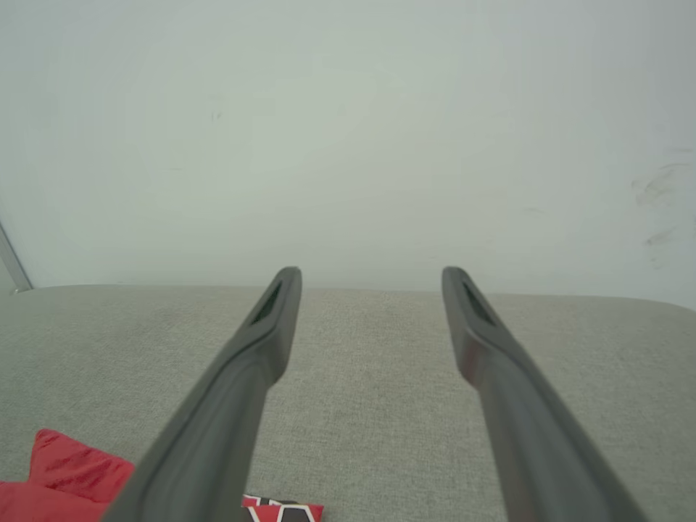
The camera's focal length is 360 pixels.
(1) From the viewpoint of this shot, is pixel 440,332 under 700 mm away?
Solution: yes
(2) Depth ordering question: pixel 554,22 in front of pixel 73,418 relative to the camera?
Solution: no
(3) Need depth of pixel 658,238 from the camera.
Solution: 552 mm
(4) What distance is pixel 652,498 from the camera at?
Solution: 213 mm
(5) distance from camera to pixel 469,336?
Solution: 81 mm
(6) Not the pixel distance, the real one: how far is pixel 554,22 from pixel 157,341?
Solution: 678 mm
